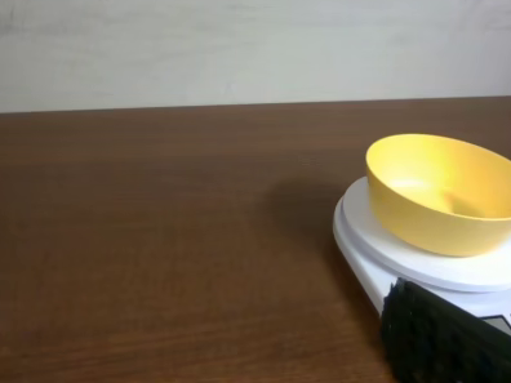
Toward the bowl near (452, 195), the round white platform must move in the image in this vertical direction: up.
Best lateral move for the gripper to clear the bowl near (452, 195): left.
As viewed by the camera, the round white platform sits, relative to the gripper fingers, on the right.
